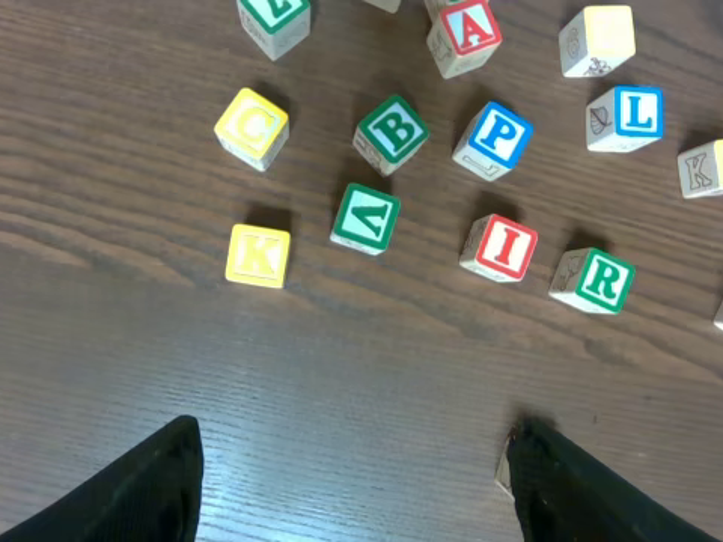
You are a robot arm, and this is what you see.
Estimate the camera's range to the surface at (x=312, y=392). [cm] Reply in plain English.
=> Estimated at 29 cm.
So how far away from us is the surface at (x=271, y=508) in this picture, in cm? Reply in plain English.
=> 28 cm, roughly.
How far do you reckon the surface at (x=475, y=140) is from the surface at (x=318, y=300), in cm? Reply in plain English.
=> About 13 cm.
